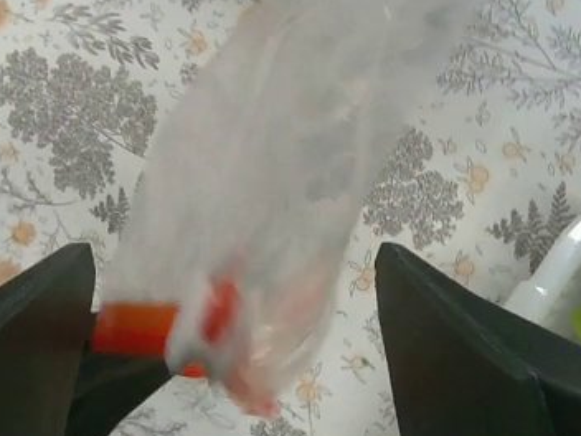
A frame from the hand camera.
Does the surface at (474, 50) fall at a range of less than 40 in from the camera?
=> yep
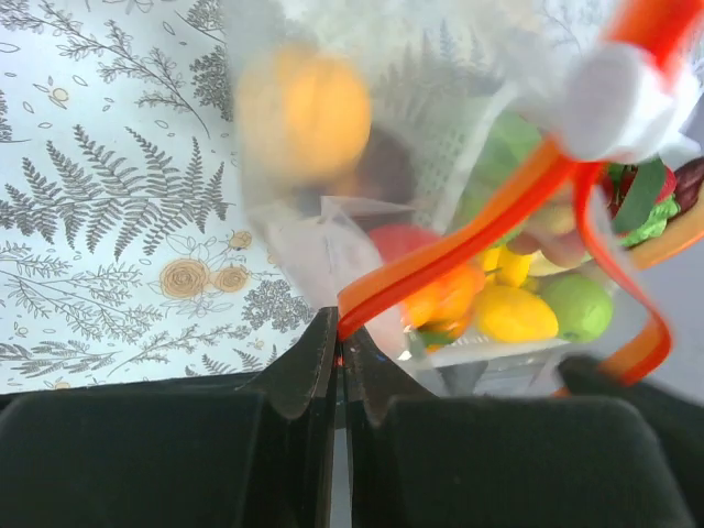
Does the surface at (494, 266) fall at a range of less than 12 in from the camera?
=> nope
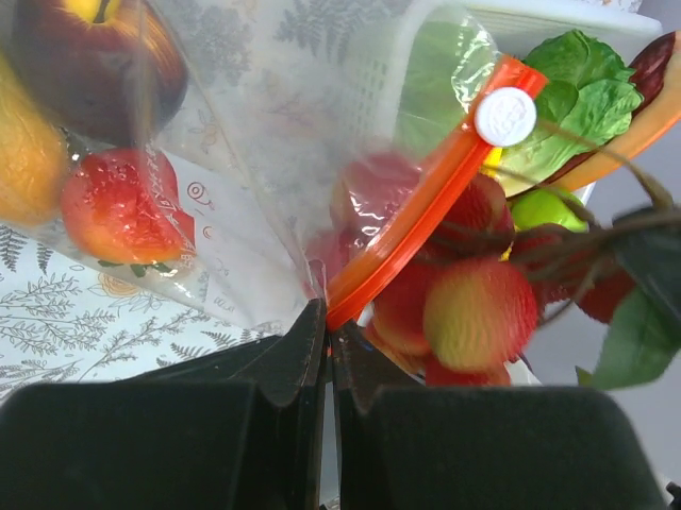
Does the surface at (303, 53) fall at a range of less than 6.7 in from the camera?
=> nope
